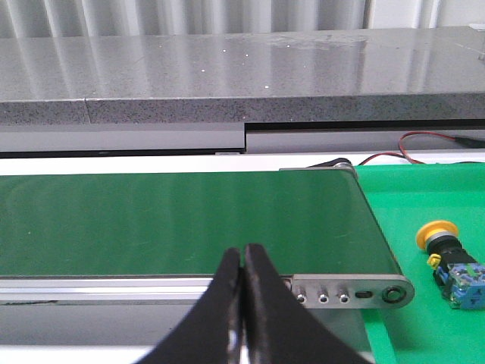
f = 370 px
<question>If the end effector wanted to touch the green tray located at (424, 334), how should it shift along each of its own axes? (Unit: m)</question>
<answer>It's 0.139 m right, 0.148 m down and 0.132 m forward.</answer>
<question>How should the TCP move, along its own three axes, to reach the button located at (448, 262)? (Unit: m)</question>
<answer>Measured from the fingertips in the end effector's frame, the button located at (448, 262) lies 0.171 m right, 0.111 m down and 0.175 m forward.</answer>
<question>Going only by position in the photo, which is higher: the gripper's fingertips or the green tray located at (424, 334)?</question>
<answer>The gripper's fingertips are higher in the photo.</answer>
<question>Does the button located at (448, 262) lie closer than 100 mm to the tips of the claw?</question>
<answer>no</answer>
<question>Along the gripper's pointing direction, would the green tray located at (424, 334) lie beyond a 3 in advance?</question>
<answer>yes</answer>
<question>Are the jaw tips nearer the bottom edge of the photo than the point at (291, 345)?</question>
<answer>No.</answer>
